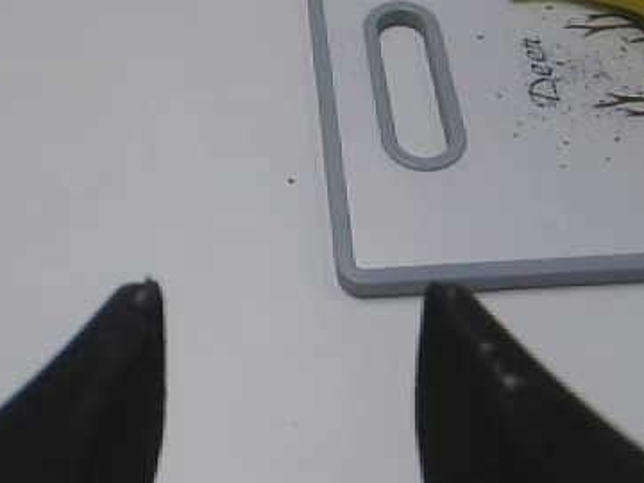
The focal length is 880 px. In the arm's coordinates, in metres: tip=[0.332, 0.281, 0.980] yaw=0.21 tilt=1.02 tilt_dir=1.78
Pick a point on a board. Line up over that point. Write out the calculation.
Board: pixel (503, 199)
Where the gripper would land: below the image
Gap right in the image: about 0.101 m
Gap up in the image: about 0.166 m
Image right, in the arm's axes = (cos(yaw), sin(yaw)) = (cos(0.21), sin(0.21)) = (0.978, 0.208)
Image up, in the arm's axes = (-sin(yaw), cos(yaw)) = (-0.208, 0.978)
Move = gap right * image right + gap up * image up = 0.101 * (0.978, 0.208) + 0.166 * (-0.208, 0.978) = (0.064, 0.183) m
Target = tip + move = (0.332, 0.281) + (0.064, 0.183) = (0.396, 0.464) m
Distance to move = sqrt(0.064^2 + 0.183^2) = 0.194 m
Lined up already (within 0.02 m)? 0.194 >= 0.02, so no
